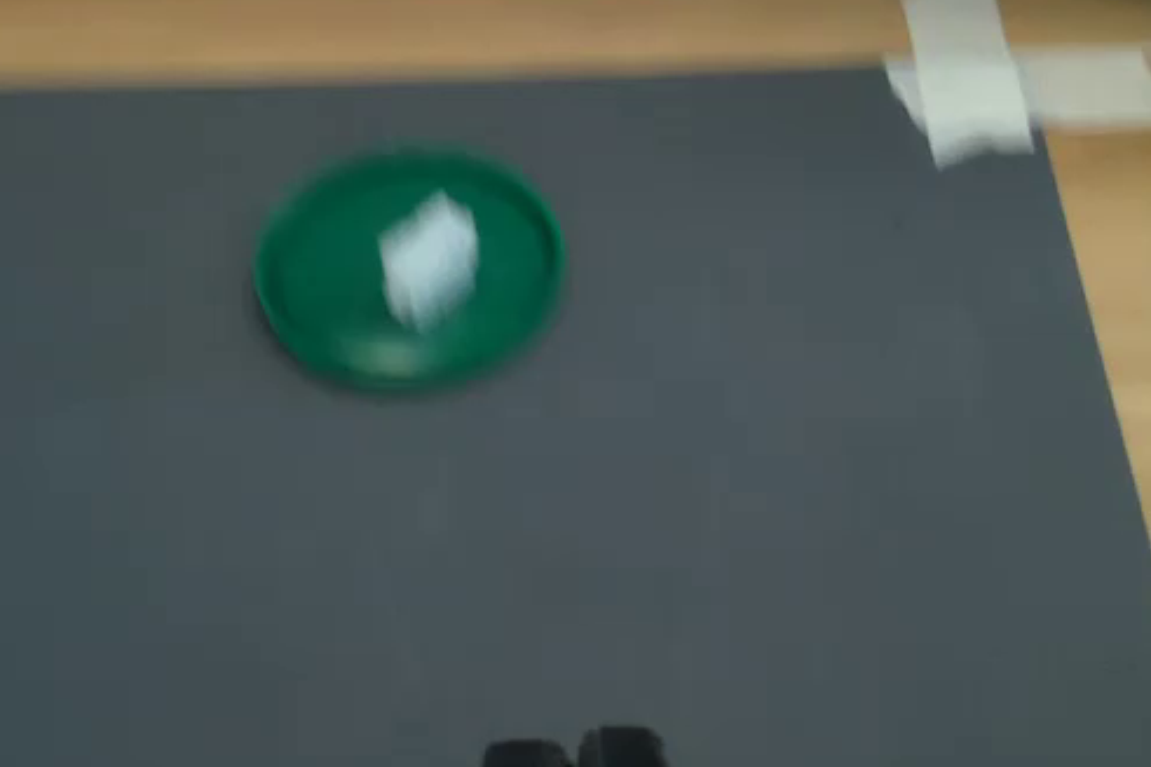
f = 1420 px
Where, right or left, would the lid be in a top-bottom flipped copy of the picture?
left
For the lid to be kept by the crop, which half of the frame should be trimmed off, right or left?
right
